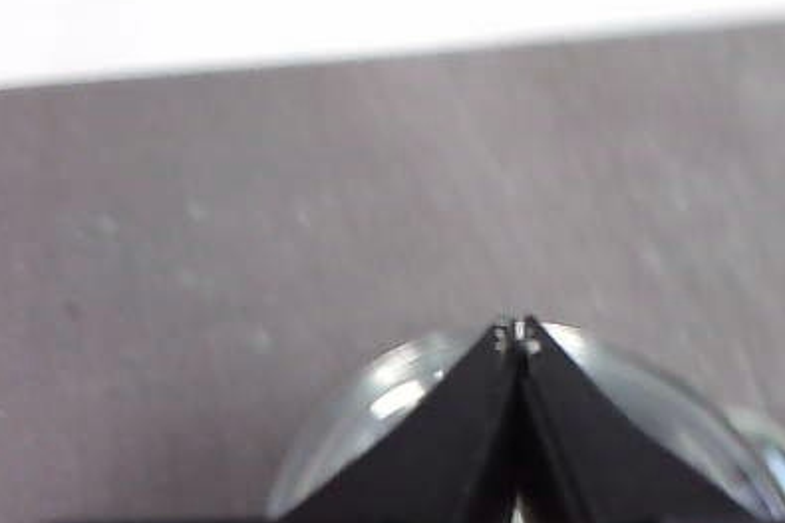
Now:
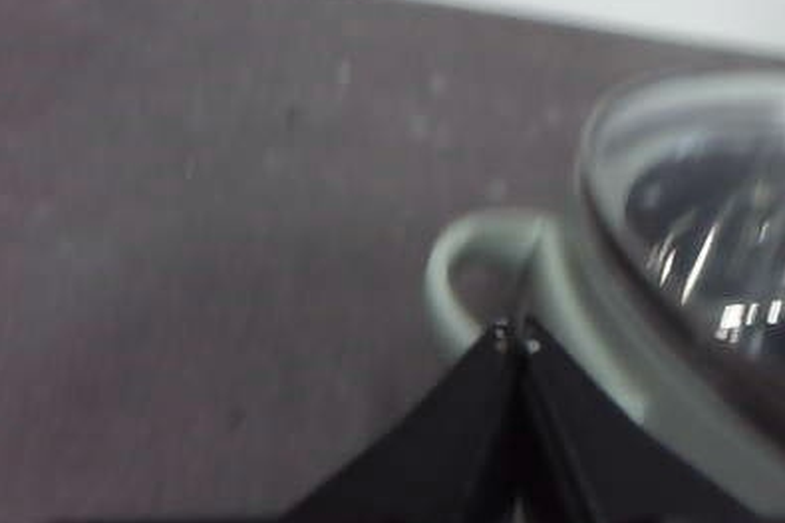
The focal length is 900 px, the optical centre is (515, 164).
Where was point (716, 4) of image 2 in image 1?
[433, 4]
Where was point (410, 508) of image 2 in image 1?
on the gripper
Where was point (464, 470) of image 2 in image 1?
on the gripper
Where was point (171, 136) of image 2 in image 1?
out of view
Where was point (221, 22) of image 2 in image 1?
out of view
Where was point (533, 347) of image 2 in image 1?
on the gripper
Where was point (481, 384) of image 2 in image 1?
on the gripper
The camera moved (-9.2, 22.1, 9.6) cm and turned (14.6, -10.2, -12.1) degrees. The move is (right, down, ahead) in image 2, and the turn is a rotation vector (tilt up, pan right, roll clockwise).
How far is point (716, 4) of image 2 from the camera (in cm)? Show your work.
Same point in image 1: (433, 4)
Lens distortion: small
Without the rotation = (433, 4) rotated by (-14.6, 10.2, 12.1) degrees = (604, 237)
Parallax in y = 237 - 4 = 233 px
Pixels from centre = 237 - 164 = 73 px
Depth = (focal length * move down - pixels from centre * move ahead) / parallax = (900 * 22.1 - 73 * 9.6) / 233 = (19890 - 700.8) / 233 = 19189.2 / 233 = 82.4 cm
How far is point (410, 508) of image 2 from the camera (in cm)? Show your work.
Same point in image 1: it moves with the camera, so can't triangulate
Estimated depth ~ 8.0 cm
